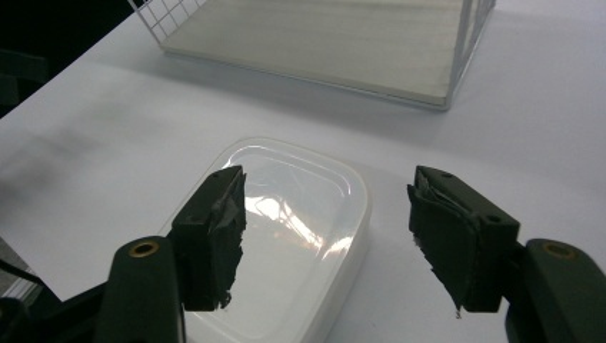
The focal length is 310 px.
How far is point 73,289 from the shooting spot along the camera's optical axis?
0.868 feet

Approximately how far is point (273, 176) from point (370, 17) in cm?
25.3

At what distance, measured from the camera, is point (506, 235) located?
0.068 metres

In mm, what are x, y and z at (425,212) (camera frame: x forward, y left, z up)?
(91, -36, -12)

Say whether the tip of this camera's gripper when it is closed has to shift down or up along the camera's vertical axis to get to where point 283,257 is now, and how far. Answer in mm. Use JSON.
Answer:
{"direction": "down", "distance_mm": 40}

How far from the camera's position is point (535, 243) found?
0.216 feet

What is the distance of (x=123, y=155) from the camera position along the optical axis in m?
0.346

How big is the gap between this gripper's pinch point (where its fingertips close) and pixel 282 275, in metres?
0.069

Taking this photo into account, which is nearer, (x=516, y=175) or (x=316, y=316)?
(x=316, y=316)

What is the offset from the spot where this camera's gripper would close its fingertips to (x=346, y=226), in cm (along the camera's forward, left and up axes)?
(5.4, -1.5, -2.3)

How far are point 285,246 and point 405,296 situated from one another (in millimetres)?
93

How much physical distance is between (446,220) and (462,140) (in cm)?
20.0

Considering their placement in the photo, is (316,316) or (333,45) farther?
(333,45)

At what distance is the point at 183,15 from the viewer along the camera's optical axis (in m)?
0.501

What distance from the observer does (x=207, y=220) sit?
72 mm

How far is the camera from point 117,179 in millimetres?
327

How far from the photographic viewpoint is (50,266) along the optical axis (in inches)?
11.15

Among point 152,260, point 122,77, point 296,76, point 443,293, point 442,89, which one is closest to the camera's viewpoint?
point 152,260

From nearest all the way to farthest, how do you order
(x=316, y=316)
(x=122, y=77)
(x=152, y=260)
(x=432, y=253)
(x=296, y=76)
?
(x=152, y=260) → (x=432, y=253) → (x=316, y=316) → (x=296, y=76) → (x=122, y=77)

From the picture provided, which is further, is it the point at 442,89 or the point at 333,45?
the point at 333,45

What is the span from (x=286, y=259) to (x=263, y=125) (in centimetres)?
18.5

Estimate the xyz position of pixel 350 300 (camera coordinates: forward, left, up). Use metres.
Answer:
(0.208, -0.033, -0.087)

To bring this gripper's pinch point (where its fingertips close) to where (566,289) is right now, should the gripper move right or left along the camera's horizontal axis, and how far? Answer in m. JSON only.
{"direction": "right", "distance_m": 0.038}

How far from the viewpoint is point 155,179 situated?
314 millimetres

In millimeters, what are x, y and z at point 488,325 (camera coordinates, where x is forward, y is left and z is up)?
(182, -110, -91)

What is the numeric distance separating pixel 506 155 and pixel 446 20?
163mm

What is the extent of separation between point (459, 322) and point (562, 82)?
22.2 centimetres
